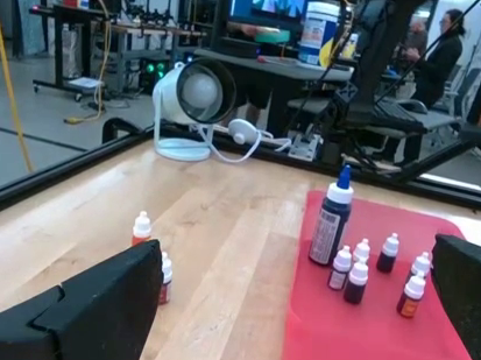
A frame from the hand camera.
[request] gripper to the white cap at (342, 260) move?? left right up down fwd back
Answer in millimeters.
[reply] right 76 millimeters, down 156 millimeters, forward 243 millimeters
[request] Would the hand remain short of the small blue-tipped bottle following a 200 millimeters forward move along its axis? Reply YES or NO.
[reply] YES
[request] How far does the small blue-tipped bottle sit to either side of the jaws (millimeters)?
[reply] right 74 millimeters
